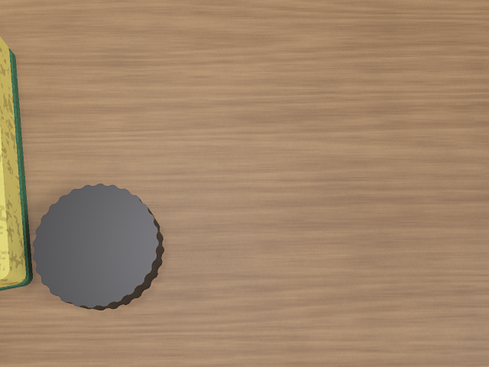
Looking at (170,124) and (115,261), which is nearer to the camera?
(115,261)

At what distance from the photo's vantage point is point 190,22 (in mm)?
244

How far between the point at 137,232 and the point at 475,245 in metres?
0.134

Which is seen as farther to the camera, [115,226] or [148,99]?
[148,99]

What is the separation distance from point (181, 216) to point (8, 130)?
0.077m

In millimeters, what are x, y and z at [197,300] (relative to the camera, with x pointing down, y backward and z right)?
(46, -208, -18)

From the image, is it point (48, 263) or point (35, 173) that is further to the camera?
point (35, 173)

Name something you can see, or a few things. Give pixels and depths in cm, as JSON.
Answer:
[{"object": "cap", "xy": [98, 247], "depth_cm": 19.9}]

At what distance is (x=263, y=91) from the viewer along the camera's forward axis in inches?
9.22

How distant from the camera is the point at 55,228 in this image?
7.90 inches

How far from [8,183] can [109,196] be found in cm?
3.8

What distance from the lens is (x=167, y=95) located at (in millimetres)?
233

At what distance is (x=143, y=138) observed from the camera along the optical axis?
0.746 ft

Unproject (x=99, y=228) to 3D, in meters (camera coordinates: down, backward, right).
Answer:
(0.017, -0.201, -0.055)

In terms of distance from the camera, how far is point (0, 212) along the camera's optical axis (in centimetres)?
19.3

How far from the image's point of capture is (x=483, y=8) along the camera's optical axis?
247mm

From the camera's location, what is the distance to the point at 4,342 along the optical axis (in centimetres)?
20.3

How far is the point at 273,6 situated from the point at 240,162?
7.8 centimetres
